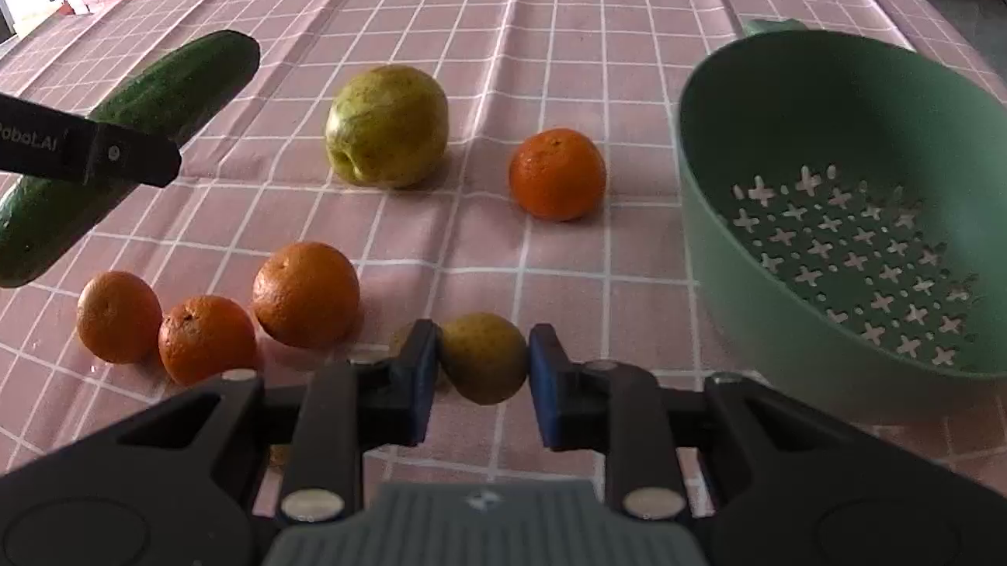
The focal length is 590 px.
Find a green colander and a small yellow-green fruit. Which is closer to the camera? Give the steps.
Green colander: at (883, 220), depth ≈ 26.2 cm
Small yellow-green fruit: at (483, 356), depth ≈ 13.5 cm
Comparison: 13.5 < 26.2
Closer: small yellow-green fruit
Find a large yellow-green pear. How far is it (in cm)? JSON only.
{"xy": [390, 127], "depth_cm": 27.4}
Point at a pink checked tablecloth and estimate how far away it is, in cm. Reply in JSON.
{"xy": [572, 26], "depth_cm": 43.5}
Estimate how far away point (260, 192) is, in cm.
32.2
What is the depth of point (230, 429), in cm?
7.0
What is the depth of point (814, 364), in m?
0.15
